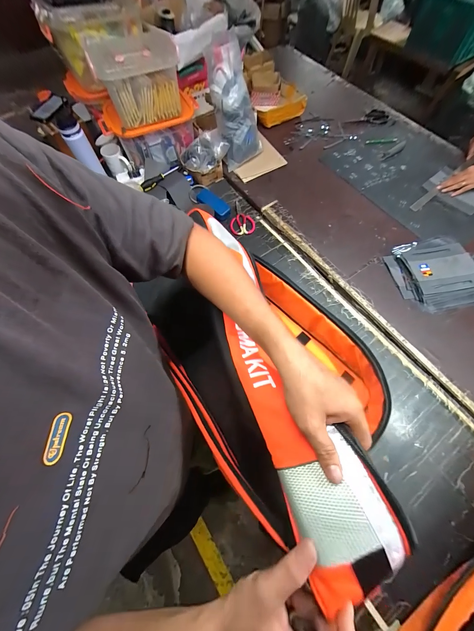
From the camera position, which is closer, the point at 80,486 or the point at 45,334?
the point at 45,334

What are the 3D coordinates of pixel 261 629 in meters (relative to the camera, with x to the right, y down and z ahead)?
(0.023, 0.296, 0.222)

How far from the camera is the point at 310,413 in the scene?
0.846 feet

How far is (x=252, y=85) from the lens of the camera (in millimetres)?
1166

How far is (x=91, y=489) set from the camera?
0.213 metres

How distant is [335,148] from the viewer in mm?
1077

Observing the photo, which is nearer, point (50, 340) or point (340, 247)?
point (50, 340)

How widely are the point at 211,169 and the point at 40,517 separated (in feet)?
3.745

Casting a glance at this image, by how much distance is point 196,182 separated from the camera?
103.8 cm

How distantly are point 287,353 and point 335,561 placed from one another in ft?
0.701

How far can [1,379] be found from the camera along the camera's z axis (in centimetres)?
15.5

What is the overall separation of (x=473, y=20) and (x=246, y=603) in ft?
9.759

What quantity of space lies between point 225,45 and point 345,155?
2.035ft

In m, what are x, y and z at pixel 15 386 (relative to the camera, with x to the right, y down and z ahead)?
(-0.152, 0.049, 0.162)

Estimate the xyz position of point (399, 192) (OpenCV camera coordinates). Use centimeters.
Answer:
(65.0, -49.2, 94.2)

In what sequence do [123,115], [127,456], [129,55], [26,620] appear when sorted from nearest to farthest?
[26,620], [127,456], [129,55], [123,115]

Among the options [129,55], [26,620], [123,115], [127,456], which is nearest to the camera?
[26,620]

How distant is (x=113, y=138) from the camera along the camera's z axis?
1.013 meters

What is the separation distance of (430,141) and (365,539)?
1.489 metres

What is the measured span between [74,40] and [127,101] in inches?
12.84

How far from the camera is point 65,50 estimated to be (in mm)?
902

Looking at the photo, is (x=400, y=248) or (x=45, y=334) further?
(x=400, y=248)

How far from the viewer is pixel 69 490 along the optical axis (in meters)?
0.195
